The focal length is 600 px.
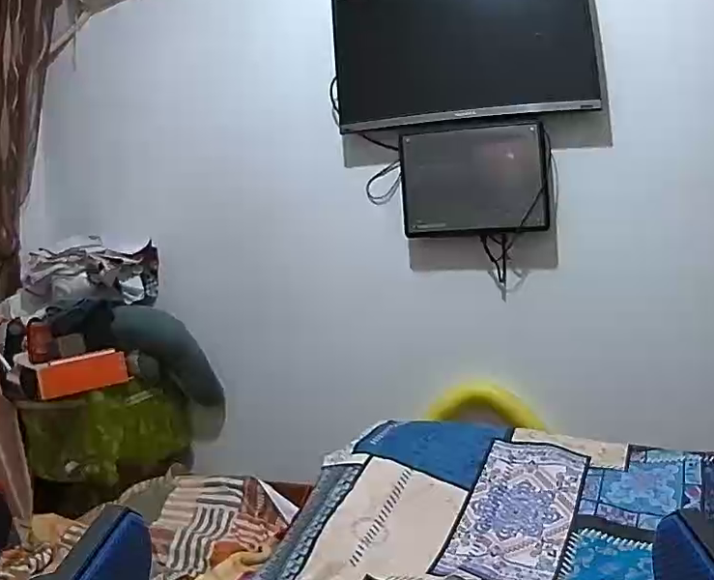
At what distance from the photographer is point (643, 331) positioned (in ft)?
4.852

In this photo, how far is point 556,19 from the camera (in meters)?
1.419

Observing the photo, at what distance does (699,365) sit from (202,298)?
5.123 feet

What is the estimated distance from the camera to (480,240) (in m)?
1.626

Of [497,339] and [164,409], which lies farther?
[164,409]

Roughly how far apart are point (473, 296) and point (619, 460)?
2.658 ft

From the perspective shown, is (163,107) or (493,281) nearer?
(493,281)

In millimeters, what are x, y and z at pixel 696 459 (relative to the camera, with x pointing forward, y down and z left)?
(832, 268, -552)

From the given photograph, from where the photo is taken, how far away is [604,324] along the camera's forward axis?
152.1cm

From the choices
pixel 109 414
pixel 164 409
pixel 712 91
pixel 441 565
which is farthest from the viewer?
pixel 164 409

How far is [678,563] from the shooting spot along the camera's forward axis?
0.336 ft

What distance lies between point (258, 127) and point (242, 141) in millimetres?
74

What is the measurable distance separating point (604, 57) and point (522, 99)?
10.74 inches

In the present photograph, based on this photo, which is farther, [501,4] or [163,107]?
[163,107]

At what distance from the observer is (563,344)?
1.567m

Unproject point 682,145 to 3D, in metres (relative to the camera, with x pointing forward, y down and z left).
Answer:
(1.391, -0.404, -0.855)

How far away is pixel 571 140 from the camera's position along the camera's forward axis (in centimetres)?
150.4

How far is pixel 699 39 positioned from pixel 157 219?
71.41 inches

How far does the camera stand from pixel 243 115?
186.2cm

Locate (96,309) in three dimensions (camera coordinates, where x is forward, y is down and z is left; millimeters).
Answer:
(1716, 47, 803)

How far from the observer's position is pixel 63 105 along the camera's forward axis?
2165 millimetres

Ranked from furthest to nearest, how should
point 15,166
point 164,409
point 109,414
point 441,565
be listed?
point 15,166
point 164,409
point 109,414
point 441,565

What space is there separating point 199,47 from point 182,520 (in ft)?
4.992
